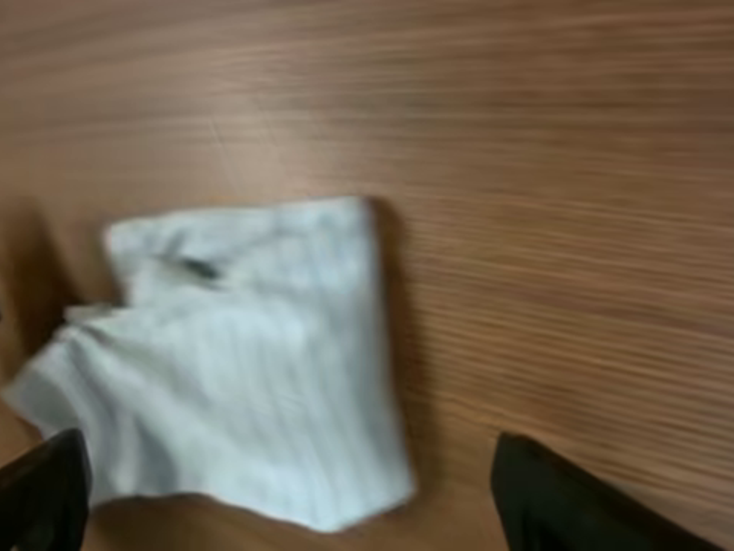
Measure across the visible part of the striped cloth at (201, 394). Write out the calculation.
Real size ≈ 13.1 cm
Opposite edges: (175, 215), (217, 499)
Apparent size = √((217 - 175)² + (499 - 215)²) = 287 px
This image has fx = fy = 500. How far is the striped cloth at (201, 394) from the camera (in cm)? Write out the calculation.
Depth = focal length · real size / apparent size = 500 · 13.1 / 287 = 22.8 cm
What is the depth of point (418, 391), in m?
0.182
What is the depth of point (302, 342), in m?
0.186
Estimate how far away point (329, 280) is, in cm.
18.5
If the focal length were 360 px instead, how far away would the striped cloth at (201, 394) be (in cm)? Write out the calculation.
Depth = focal length · real size / apparent size = 360 · 13.1 / 287 = 16.4 cm
